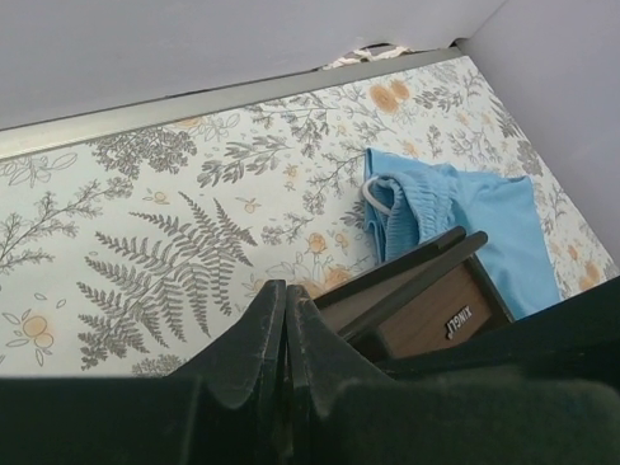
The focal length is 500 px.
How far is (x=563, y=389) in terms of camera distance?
0.113 feet

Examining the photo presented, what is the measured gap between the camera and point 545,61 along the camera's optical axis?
71.9 cm

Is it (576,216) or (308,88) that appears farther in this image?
(576,216)

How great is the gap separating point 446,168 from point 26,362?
0.374 meters

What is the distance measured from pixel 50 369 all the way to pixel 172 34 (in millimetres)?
248

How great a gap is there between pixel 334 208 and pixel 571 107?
46.4cm

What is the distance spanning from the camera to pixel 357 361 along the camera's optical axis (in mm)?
88

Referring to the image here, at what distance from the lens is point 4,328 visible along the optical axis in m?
0.270

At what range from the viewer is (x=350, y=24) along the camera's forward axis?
53.5cm

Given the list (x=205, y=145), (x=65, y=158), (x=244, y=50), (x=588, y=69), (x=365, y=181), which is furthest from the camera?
(x=588, y=69)

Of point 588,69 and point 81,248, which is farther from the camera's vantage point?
point 588,69

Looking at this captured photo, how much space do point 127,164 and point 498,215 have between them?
39.6 cm

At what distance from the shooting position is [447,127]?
2.047 ft

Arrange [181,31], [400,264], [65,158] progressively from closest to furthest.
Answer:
[400,264], [65,158], [181,31]

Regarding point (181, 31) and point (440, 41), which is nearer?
point (181, 31)

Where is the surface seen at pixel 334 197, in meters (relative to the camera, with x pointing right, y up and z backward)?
(0.022, 0.032, -0.459)

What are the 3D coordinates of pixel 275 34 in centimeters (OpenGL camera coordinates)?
(-3.2, 18.1, -45.6)

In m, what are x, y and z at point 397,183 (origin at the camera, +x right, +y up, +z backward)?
(0.075, 0.042, -0.437)

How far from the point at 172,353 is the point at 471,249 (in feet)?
0.643

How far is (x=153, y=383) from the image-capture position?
1.33 inches

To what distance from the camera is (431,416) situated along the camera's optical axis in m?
0.033

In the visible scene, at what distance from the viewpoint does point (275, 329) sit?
0.340 feet

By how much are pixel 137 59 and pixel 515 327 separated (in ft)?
1.050
